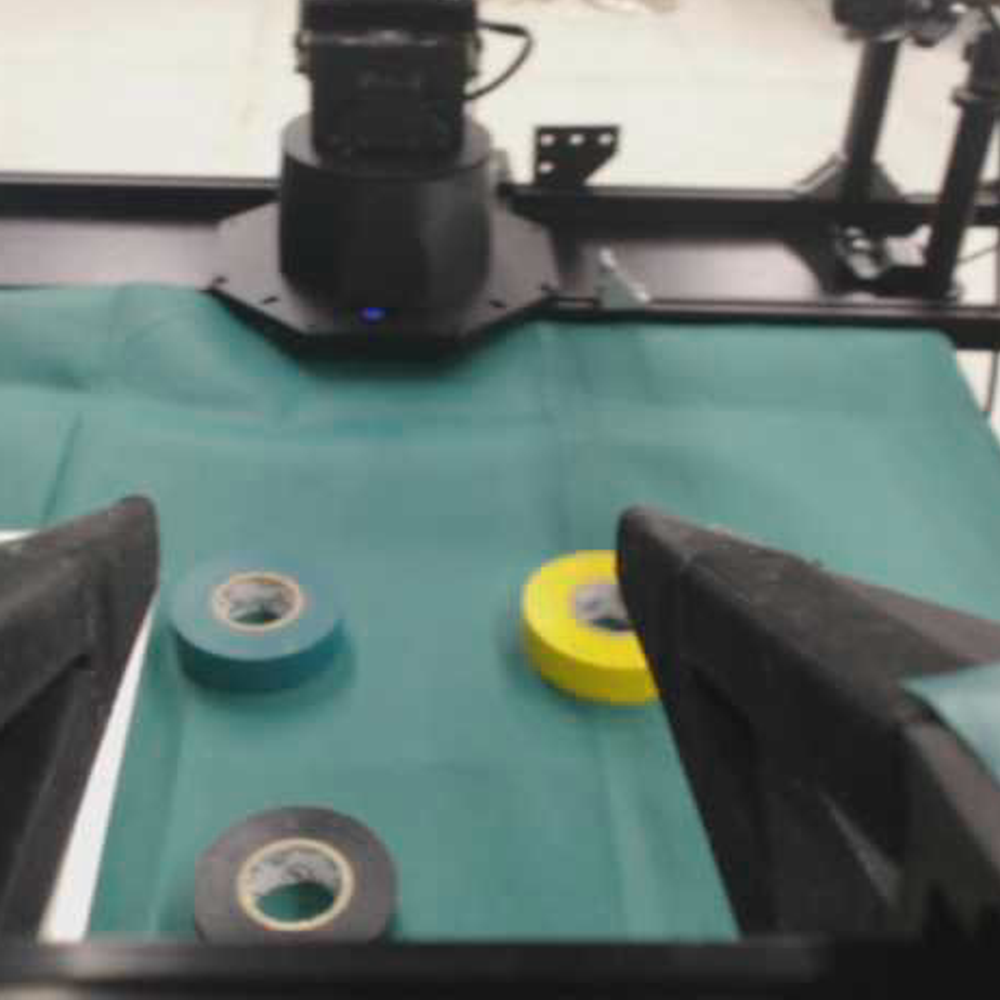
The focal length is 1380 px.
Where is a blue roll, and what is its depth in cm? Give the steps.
Position in the image: (256, 615)
Opposite edges: (174, 622), (338, 622)
Size in the image = 338 - 174 = 164 px
Real size ≈ 6.7 cm
Depth = focal length · real size / size in the image = 1380 · 6.7 / 164 = 56.4 cm
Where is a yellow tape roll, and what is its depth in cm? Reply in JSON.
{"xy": [583, 643], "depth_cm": 55.8}
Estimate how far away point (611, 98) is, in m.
3.606
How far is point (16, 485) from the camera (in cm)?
65.6
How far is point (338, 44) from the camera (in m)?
0.740
